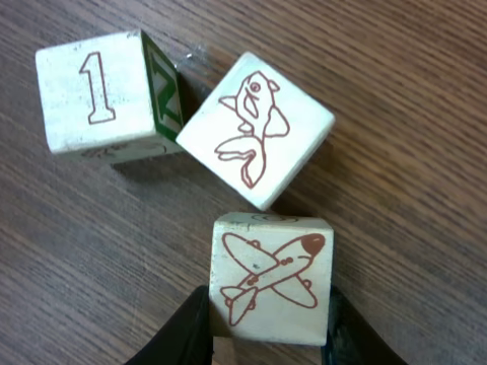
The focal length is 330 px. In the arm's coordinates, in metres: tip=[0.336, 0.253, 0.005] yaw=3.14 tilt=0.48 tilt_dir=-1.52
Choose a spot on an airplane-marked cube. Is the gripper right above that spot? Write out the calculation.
Airplane-marked cube: at (273, 248)
Spot straight below the gripper: (268, 302)
Offset right in the image ≈ 0.002 m
Offset up in the image ≈ 0.017 m
Image right, in the arm's axes = (cos(yaw), sin(yaw)) = (cos(3.14), sin(3.14)) = (-1.000, 0.002)
Image up, in the arm's axes = (-sin(yaw), cos(yaw)) = (-0.002, -1.000)
Move = offset right * image right + offset up * image up = 0.002 * (-1.000, 0.002) + 0.017 * (-0.002, -1.000) = (-0.002, -0.017) m
Goal = tip + move = (0.336, 0.253) + (-0.002, -0.017) = (0.334, 0.236) m
Distance to move = sqrt((-0.002)^2 + (-0.017)^2) = 0.017 m
Lined up (within 0.02 m)? 0.017 < 0.02, so yes
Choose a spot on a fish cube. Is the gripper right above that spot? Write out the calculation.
Fish cube: at (255, 132)
Spot straight below the gripper: (268, 302)
Offset right in the image ≈ -0.003 m
Offset up in the image ≈ 0.047 m
Image right, in the arm's axes = (cos(yaw), sin(yaw)) = (cos(3.14), sin(3.14)) = (-1.000, 0.002)
Image up, in the arm's axes = (-sin(yaw), cos(yaw)) = (-0.002, -1.000)
Move = offset right * image right + offset up * image up = -0.003 * (-1.000, 0.002) + 0.047 * (-0.002, -1.000) = (0.003, -0.047) m
Goal = tip + move = (0.336, 0.253) + (0.003, -0.047) = (0.339, 0.206) m
Distance to move = sqrt(0.003^2 + (-0.047)^2) = 0.047 m
Lined up (within 0.02 m)? 0.047 >= 0.02, so no
